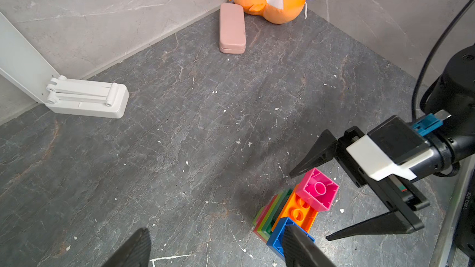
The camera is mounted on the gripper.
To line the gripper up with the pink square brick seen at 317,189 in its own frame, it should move 0.11 meters to the right and 0.06 meters down.
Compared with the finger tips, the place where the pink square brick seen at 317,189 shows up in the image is higher.
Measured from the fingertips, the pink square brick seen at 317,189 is 0.16 meters away.
